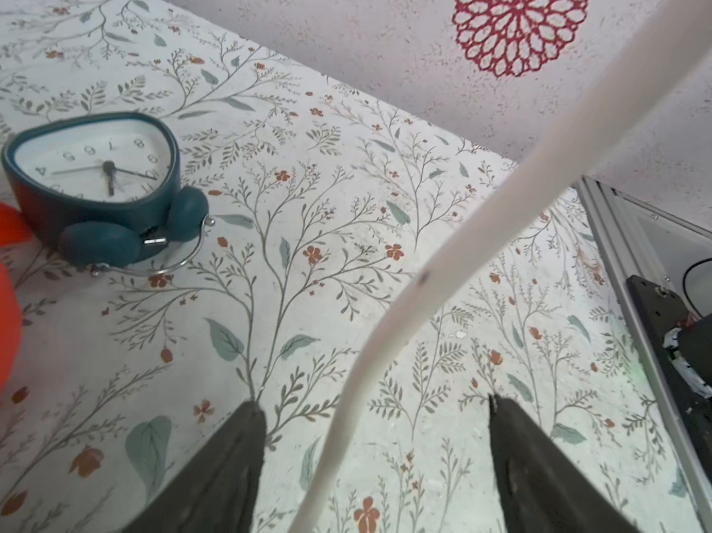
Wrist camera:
<question>Question for the scene: gripper goes 20cm ahead in its facing direction — is the teal alarm clock still beyond it?</question>
<answer>no</answer>
<question>I need to line up with the teal alarm clock. How far sideways?</question>
<answer>17.0cm left, more or less.</answer>
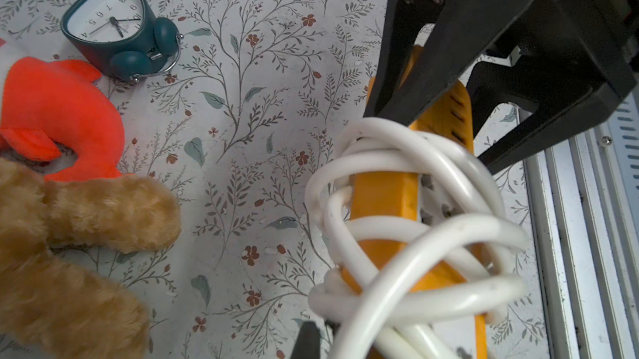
<question>Question for the scene: gripper goes 19cm ahead in its facing direction — is the brown plush toy still beyond it?</question>
<answer>no</answer>
<question>I need to line up with the brown plush toy. How far sideways?</question>
<answer>21.7cm left, more or less.</answer>
